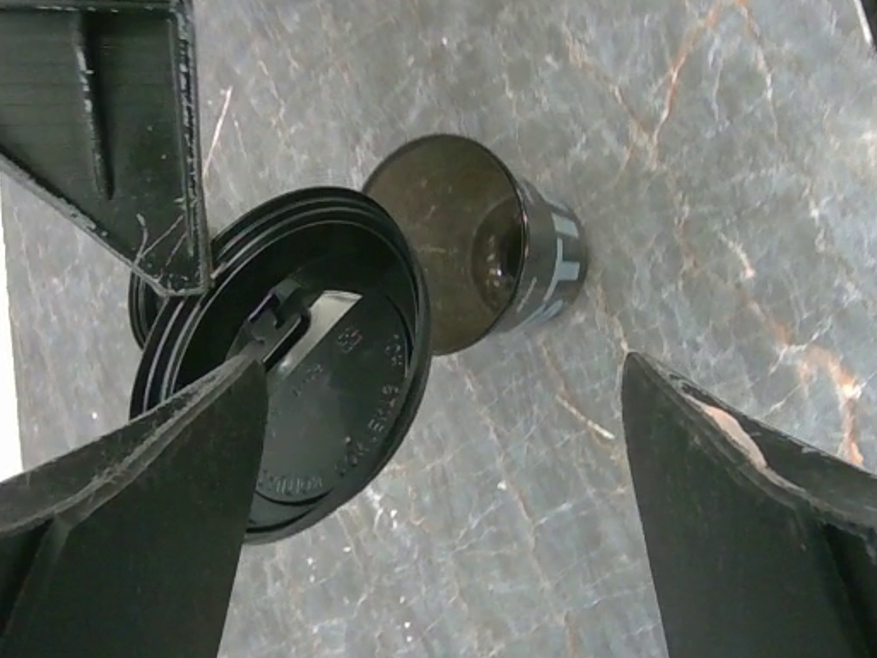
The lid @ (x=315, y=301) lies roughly 64 millimetres from the fingertips.
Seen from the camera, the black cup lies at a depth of 377 millimetres.
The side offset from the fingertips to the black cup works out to 26 millimetres to the right.
